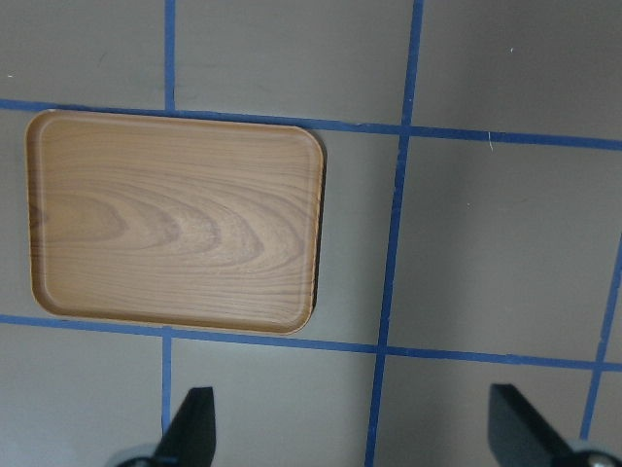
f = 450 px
### Hey, is the tray seen at (173, 221) within 40 in of your fingertips right now? Yes or no?
yes

